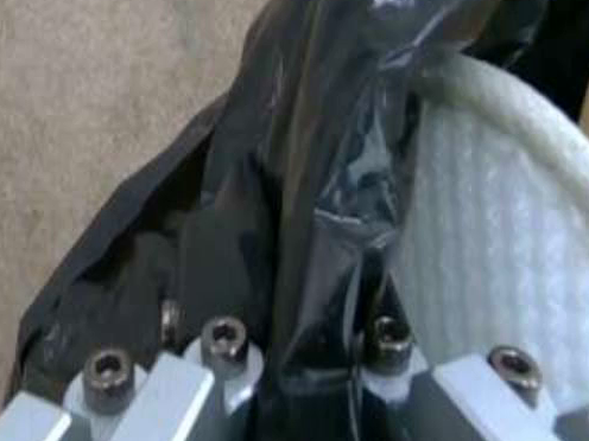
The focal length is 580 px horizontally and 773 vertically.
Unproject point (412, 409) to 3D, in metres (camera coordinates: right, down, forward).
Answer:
(0.018, 0.023, 0.097)

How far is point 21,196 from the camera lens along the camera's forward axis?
18.80 inches

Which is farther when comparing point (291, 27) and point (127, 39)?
point (127, 39)

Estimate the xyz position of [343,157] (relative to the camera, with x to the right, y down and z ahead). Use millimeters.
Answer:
(8, -8, 104)

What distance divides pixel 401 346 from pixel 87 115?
485 millimetres

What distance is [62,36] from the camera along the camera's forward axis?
1.783 feet

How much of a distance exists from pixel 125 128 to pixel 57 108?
64 mm

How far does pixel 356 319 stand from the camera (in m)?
0.105

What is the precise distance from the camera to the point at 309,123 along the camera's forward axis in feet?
0.354

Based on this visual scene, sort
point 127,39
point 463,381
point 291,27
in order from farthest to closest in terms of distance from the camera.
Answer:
1. point 127,39
2. point 291,27
3. point 463,381

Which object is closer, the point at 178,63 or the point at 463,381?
the point at 463,381

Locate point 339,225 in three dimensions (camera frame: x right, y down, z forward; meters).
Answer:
(0.007, 0.001, 0.103)

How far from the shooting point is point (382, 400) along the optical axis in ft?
0.329

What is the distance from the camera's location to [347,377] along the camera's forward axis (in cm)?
10.1

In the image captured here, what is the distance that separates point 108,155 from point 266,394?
0.465 meters

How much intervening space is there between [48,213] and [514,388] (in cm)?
46.0

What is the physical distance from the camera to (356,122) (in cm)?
10.5

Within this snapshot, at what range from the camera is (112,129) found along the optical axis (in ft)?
1.757

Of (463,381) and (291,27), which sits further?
(291,27)

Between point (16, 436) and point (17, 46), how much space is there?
0.516 meters

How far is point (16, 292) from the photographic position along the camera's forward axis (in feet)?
1.478

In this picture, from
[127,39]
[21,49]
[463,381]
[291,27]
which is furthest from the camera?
[127,39]

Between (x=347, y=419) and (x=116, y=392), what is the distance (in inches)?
1.50
